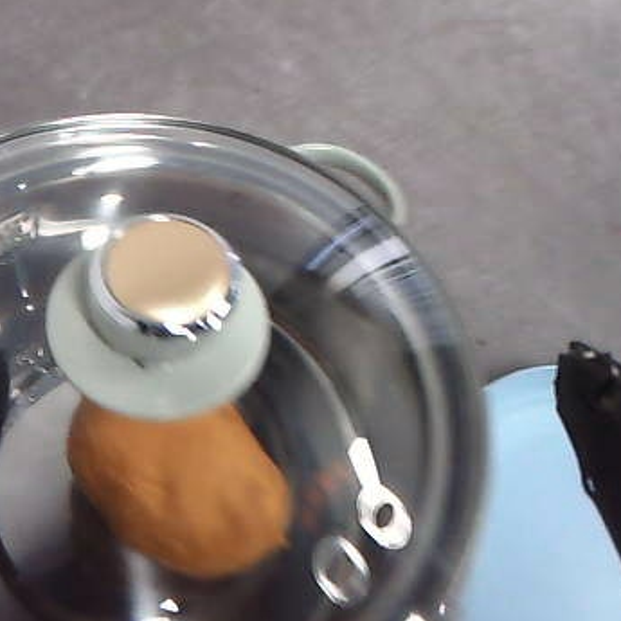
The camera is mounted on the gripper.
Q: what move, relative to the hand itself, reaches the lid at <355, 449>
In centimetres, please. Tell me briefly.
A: Travel 2.8 cm right, 14.0 cm down and 16.7 cm forward.
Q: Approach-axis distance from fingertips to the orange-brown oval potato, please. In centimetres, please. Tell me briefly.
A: 12.7 cm.
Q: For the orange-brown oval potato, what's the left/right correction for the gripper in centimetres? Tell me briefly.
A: About 3.6 cm left.
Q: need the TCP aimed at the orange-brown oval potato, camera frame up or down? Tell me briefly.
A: Go down to aim at the orange-brown oval potato.
